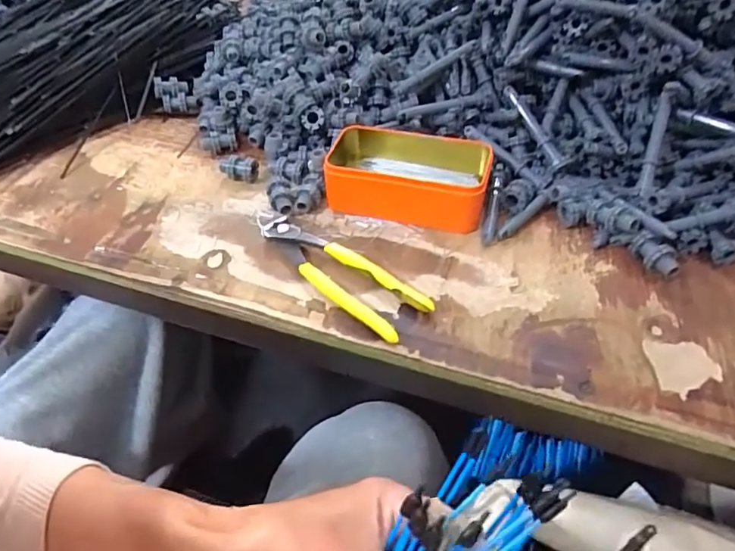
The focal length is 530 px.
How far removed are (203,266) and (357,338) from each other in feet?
0.508

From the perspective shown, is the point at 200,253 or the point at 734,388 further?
the point at 200,253

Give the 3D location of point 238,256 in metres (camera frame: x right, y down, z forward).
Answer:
(-0.114, -0.017, 0.468)

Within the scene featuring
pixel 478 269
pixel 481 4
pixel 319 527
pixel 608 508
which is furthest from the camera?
pixel 481 4

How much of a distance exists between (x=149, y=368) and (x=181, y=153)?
0.230 meters

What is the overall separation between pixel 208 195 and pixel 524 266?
0.309m

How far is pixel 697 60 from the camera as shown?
44.1 centimetres

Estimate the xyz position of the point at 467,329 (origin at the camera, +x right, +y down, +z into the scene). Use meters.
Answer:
(0.075, 0.041, 0.404)

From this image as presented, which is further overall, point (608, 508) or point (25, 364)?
point (25, 364)

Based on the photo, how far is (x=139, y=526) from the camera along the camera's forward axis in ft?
0.803

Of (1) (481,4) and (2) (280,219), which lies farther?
(1) (481,4)

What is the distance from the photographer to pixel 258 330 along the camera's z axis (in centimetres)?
43.7

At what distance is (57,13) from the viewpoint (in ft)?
2.172

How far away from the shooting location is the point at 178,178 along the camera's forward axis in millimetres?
545

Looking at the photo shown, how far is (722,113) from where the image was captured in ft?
1.486

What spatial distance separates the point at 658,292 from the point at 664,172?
5.09 inches

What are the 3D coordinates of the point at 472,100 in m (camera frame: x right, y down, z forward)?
(0.106, -0.178, 0.545)

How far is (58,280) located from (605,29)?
0.550m

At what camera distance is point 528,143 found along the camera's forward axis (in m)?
0.514

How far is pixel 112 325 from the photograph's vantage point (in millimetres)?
508

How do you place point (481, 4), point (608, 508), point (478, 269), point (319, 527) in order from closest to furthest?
1. point (319, 527)
2. point (608, 508)
3. point (478, 269)
4. point (481, 4)

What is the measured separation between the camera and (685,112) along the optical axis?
0.458 m
